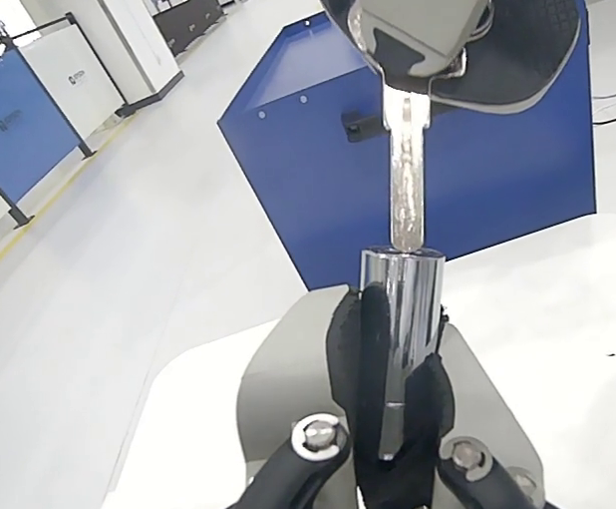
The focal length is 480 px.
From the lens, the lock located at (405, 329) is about 0.11m away.
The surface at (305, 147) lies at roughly 0.58m from the camera.
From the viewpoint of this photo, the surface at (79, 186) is 4.57m away.
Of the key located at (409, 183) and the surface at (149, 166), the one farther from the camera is the surface at (149, 166).
